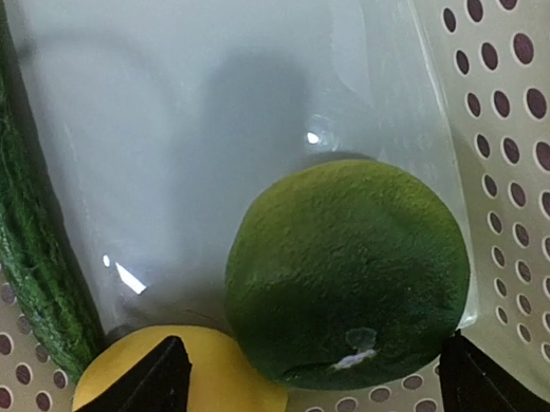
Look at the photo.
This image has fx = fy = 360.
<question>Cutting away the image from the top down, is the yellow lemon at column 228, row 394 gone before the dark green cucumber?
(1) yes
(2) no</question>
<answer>2</answer>
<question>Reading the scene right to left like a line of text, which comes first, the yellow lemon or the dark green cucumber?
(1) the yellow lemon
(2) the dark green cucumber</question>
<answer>1</answer>
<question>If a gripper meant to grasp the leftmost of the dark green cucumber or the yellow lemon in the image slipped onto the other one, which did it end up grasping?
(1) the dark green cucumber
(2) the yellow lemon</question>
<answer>2</answer>
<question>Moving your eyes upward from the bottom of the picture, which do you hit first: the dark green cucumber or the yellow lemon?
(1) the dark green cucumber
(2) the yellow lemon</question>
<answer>2</answer>
